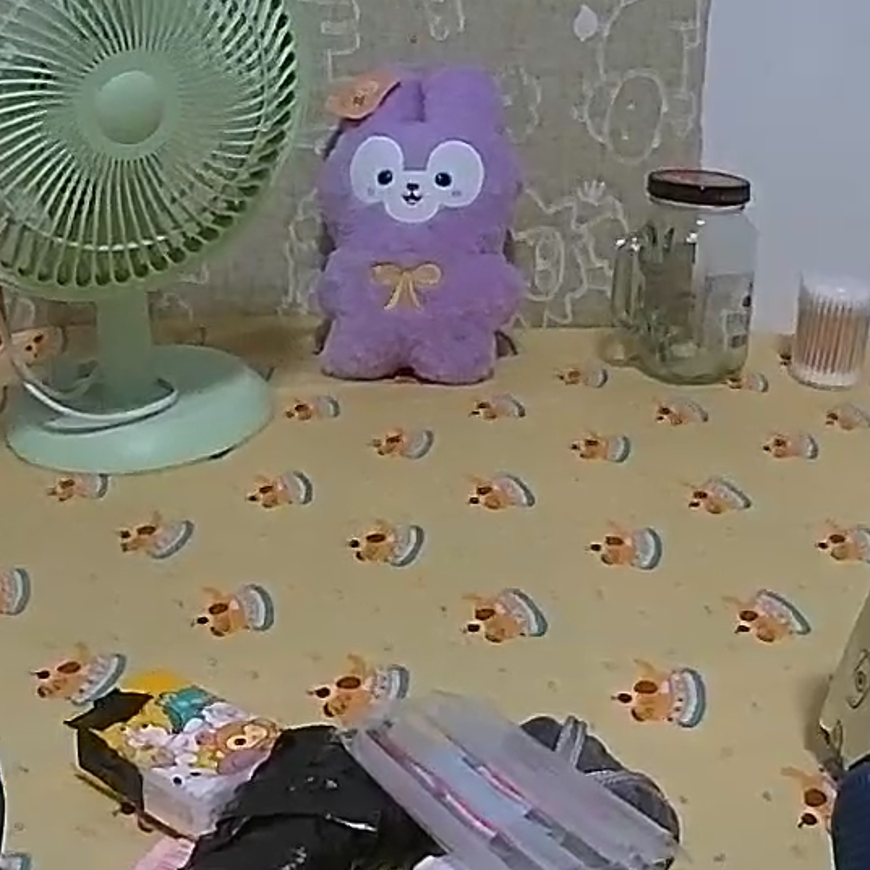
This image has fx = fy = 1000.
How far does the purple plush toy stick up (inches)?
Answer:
approx. 7.4 inches
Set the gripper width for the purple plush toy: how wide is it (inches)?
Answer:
approx. 4.9 inches
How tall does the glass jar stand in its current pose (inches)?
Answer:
approx. 5.5 inches
